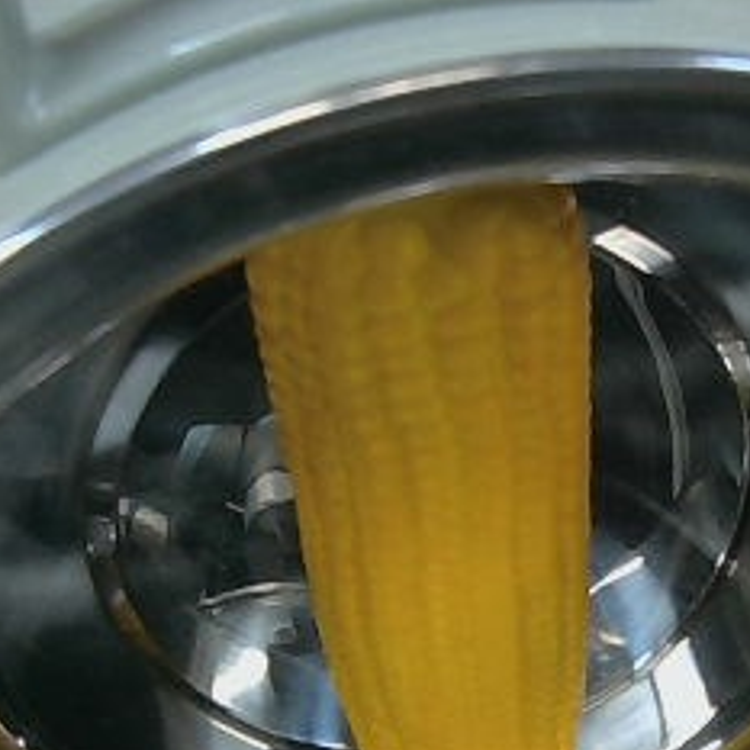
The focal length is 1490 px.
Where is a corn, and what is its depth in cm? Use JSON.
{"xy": [423, 323], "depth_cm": 20.7}
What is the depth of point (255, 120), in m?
0.143
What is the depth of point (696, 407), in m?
0.299
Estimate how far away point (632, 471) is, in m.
0.306
